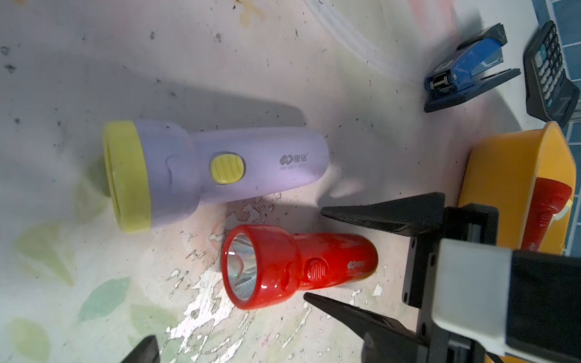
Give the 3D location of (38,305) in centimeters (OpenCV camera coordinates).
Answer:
(-11.8, 5.4, 10.7)

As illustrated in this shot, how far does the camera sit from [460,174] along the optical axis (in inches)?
14.96

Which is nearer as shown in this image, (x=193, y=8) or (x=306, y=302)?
(x=193, y=8)

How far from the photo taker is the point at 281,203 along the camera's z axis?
0.191 metres

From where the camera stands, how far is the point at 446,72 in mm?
280

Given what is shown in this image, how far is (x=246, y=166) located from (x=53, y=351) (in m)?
0.126

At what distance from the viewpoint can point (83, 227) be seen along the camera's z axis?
4.57 inches

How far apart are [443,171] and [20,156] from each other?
15.37 inches

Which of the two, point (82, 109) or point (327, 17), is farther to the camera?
point (327, 17)

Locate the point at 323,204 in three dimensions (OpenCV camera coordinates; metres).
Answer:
(0.026, 0.018, 0.218)

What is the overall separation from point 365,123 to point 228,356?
206 millimetres

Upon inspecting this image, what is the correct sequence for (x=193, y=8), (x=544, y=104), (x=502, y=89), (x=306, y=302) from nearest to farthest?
(x=193, y=8) < (x=306, y=302) < (x=502, y=89) < (x=544, y=104)

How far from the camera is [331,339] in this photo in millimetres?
241

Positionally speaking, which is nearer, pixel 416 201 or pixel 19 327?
pixel 19 327

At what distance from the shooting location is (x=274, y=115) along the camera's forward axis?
18.1 cm

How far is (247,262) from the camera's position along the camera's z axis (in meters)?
0.145

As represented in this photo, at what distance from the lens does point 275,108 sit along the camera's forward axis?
18.1 centimetres

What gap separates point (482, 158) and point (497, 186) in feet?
0.128

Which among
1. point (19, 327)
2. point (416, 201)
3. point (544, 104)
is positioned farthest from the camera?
point (544, 104)

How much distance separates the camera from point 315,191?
0.211 meters

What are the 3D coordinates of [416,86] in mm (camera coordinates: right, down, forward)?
(128, -91, 289)

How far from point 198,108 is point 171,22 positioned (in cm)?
4.3
